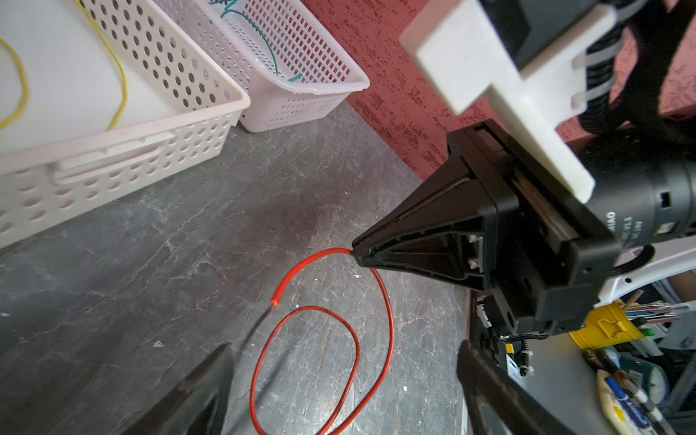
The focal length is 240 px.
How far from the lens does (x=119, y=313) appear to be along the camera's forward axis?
17.1 centimetres

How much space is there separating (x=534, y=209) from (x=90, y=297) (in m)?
0.268

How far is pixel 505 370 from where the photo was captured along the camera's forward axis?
0.372m

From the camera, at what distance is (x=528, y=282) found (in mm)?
113

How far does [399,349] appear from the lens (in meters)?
0.294

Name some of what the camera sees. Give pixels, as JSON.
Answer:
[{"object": "blue-green cable", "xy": [270, 49]}, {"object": "yellow cables", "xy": [125, 90]}]

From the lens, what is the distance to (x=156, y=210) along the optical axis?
0.222 meters

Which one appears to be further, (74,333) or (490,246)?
(74,333)

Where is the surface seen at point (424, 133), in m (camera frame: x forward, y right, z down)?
(0.645, 0.208, -0.202)

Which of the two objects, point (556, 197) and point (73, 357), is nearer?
point (556, 197)

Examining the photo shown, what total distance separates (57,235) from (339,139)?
1.319 ft

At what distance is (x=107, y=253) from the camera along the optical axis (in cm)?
18.5

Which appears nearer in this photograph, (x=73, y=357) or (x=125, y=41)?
(x=73, y=357)

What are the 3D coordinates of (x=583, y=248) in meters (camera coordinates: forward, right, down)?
(0.085, 0.083, 0.011)

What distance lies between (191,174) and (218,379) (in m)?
0.235

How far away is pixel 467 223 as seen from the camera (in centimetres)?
11.6

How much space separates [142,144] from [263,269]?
139 millimetres

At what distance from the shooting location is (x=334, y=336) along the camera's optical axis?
0.835ft
